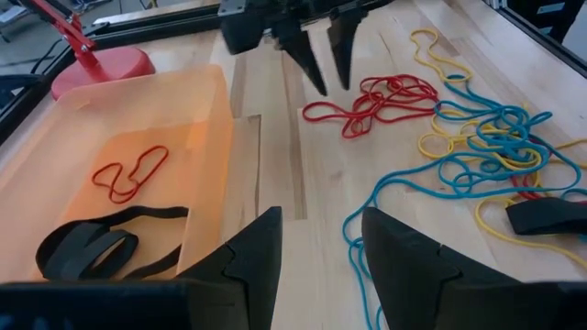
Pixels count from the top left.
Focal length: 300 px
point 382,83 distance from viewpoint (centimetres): 36.4
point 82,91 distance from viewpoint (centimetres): 33.5
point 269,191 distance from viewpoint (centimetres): 27.9
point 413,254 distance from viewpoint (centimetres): 6.9
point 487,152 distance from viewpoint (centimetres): 26.2
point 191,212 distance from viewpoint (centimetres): 20.1
